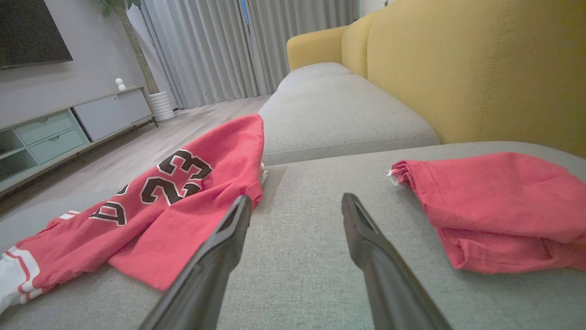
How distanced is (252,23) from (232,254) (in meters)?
3.80

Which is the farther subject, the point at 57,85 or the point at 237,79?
the point at 237,79

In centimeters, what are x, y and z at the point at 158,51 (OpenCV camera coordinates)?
(-204.1, -198.9, 334.0)

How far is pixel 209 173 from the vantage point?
339 millimetres

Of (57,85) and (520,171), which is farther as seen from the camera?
(57,85)

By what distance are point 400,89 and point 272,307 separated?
87.4 centimetres

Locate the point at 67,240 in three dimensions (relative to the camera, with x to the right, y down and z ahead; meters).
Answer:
(-0.256, 0.066, 0.246)

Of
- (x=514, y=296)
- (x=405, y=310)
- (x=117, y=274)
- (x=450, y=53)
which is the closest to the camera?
(x=405, y=310)

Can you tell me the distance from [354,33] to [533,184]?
1787 mm

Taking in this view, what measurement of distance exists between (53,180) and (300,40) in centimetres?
264.8

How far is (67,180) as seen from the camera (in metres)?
1.70

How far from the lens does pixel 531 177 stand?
8.30 inches

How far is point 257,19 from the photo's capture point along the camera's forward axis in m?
3.06

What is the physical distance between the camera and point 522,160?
0.745 feet

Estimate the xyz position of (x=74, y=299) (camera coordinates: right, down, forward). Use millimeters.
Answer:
(-205, 110, 201)

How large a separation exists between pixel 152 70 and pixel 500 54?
3995 millimetres

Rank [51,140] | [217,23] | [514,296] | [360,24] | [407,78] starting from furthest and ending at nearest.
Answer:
[217,23] > [51,140] > [360,24] > [407,78] > [514,296]

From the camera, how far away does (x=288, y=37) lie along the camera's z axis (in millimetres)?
3141

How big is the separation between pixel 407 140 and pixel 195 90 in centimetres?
383.6

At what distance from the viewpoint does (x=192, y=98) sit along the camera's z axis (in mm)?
3648

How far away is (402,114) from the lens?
59.4 centimetres

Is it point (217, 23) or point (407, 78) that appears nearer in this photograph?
point (407, 78)

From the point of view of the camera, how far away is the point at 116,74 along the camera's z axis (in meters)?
2.65
